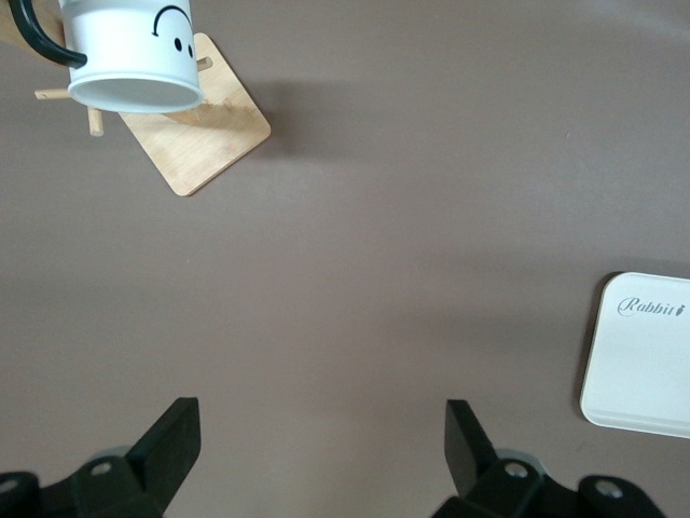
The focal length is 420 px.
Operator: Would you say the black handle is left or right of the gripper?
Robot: left
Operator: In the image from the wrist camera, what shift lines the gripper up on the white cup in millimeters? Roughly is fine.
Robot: 139 left, 191 up
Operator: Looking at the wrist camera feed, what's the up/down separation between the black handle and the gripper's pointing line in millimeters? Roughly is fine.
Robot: 196 up
